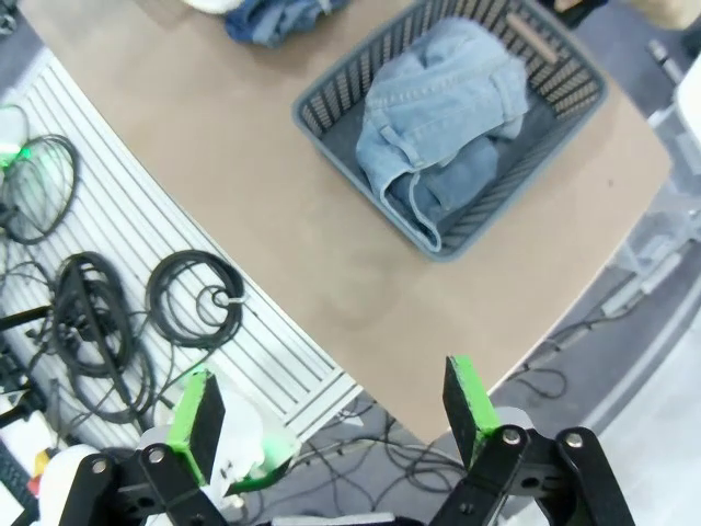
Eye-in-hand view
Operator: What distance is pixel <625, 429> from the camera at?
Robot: 123.9 cm.
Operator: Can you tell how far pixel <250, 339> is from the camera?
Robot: Its depth is about 65.5 cm.
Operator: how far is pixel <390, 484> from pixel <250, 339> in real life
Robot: Close to 112.4 cm.
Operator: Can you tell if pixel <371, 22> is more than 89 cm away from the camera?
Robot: No
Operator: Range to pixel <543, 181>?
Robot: The depth is 48.8 cm.
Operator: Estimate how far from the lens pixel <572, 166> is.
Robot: Close to 48.5 cm.
